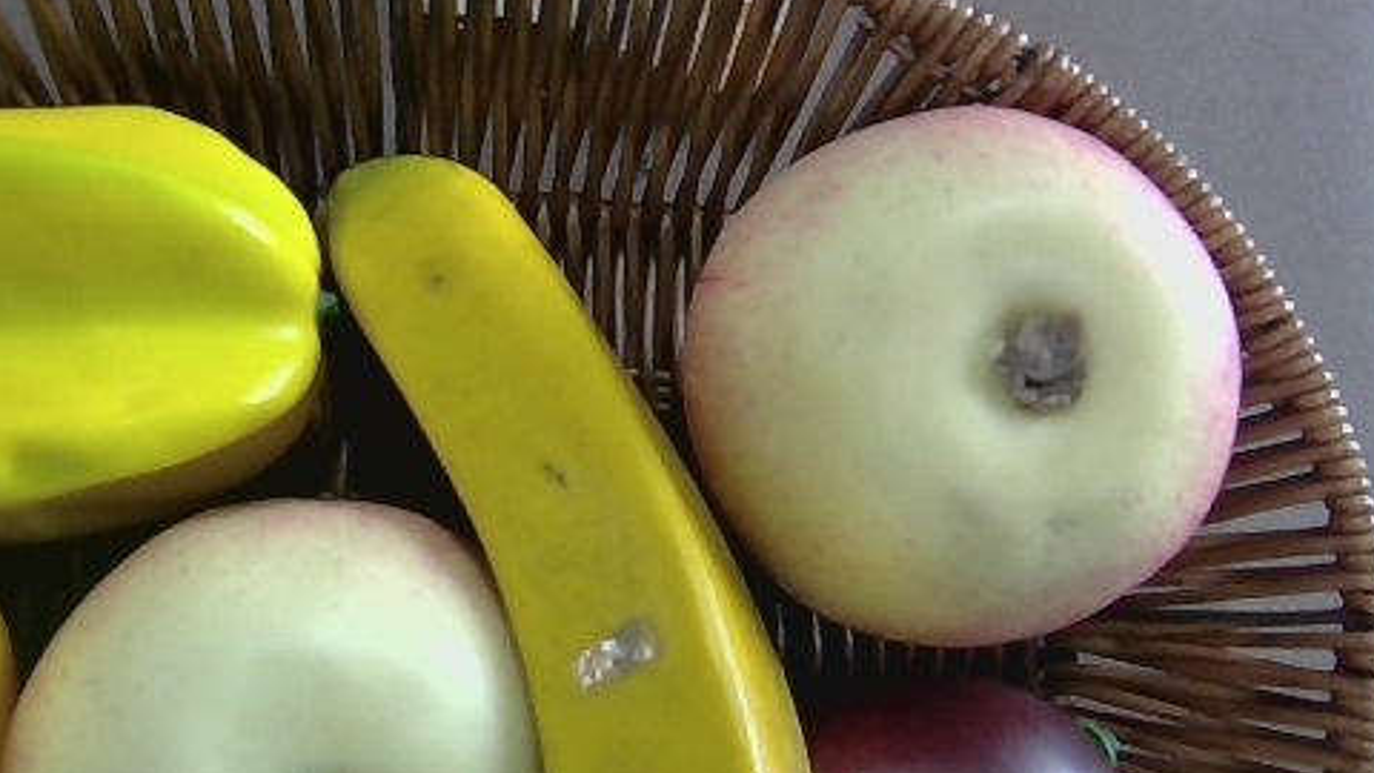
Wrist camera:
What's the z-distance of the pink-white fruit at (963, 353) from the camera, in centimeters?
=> It's about 17.4cm away.
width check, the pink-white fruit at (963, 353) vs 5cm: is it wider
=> yes
